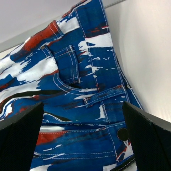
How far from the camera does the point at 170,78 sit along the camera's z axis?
19.7cm

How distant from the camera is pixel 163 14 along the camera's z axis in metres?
0.206

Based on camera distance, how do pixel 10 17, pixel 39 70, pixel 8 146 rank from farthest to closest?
1. pixel 10 17
2. pixel 39 70
3. pixel 8 146

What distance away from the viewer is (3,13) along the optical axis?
252 mm

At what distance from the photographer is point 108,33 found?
19.2cm

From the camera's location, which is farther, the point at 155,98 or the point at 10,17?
the point at 10,17

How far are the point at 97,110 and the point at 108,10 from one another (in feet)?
0.562

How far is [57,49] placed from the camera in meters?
0.211

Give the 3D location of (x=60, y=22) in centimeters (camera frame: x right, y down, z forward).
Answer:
(-3.5, -8.6, 18.9)

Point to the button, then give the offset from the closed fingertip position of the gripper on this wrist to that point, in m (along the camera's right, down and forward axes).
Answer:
(123, 134), offset (0.054, 0.044, 0.036)

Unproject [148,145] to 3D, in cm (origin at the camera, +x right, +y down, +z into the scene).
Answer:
(4.1, 3.9, 9.0)

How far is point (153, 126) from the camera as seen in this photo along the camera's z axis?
0.084 m

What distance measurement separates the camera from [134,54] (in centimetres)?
21.7

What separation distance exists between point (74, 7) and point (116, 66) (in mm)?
98

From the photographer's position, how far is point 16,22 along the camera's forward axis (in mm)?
283

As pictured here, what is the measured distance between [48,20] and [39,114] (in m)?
0.228

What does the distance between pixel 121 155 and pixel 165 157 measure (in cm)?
11.9

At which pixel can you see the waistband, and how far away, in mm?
(111,140), 187 mm

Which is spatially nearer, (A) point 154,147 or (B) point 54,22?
(A) point 154,147
